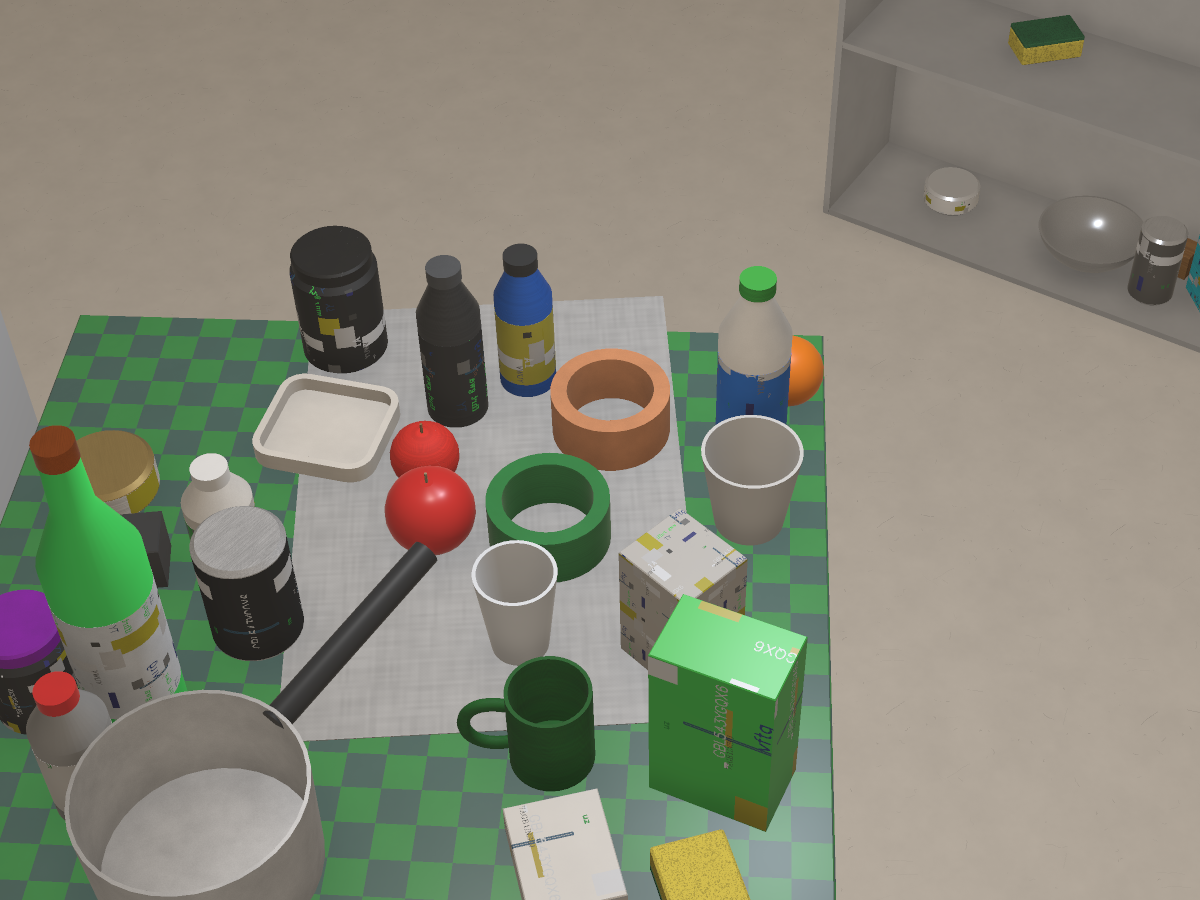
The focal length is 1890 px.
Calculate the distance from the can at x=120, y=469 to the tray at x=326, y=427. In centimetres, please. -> About 18 cm
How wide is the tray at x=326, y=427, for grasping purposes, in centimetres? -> About 12 cm
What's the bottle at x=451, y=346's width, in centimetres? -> About 5 cm
